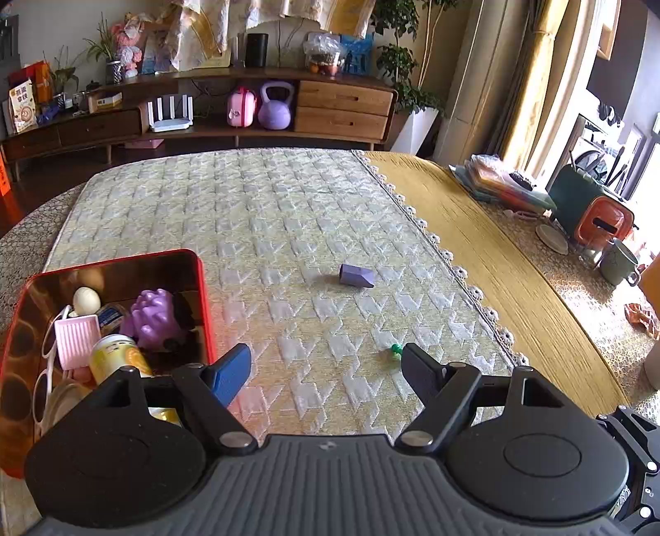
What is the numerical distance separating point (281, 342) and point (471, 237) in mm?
340

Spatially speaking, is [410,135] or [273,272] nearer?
[273,272]

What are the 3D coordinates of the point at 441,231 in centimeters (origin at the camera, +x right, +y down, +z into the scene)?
(17.1, -6.5, 43.8)

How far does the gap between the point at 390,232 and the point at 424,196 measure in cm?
15.2

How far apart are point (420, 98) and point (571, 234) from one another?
1321mm

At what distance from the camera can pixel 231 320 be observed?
10.84 inches

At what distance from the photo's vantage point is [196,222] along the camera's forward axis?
368 mm

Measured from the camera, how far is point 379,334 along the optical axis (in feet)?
0.945

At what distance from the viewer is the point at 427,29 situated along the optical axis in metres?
1.238

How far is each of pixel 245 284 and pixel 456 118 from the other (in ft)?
5.840

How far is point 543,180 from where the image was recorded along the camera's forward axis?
1510 millimetres

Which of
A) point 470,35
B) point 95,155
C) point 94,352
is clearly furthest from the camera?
point 95,155

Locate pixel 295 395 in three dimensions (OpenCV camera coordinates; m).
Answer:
(-0.024, 0.096, 0.233)

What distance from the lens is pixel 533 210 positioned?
54.5 centimetres

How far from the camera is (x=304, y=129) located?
150.0 cm

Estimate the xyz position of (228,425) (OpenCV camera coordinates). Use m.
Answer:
(-0.023, 0.035, 0.064)

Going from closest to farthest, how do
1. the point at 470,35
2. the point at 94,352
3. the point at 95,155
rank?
the point at 94,352, the point at 470,35, the point at 95,155

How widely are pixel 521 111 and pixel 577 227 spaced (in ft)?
3.917

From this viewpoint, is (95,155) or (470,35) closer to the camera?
(470,35)

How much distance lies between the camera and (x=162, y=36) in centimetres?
116.5

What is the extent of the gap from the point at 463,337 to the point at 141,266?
32.0cm

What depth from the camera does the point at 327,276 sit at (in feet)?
1.099

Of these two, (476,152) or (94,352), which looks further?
(476,152)
